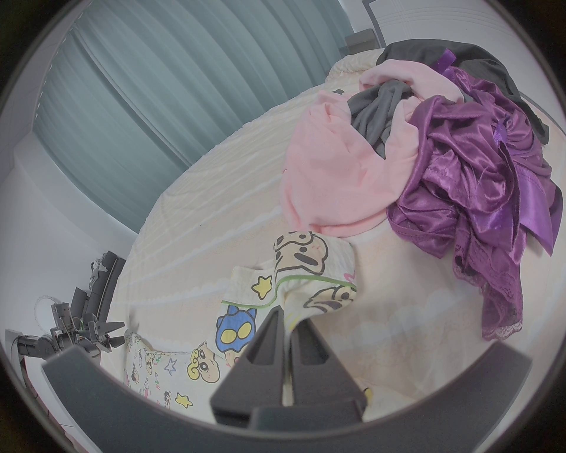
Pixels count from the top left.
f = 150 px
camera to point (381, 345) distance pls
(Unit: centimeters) 7.4 cm.
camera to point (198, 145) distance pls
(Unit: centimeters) 109.4 cm.
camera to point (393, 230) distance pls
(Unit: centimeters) 10.4 cm.
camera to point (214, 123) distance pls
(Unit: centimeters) 98.9 cm.
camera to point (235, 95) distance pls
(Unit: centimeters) 86.5 cm.
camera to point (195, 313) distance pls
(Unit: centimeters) 16.7 cm.
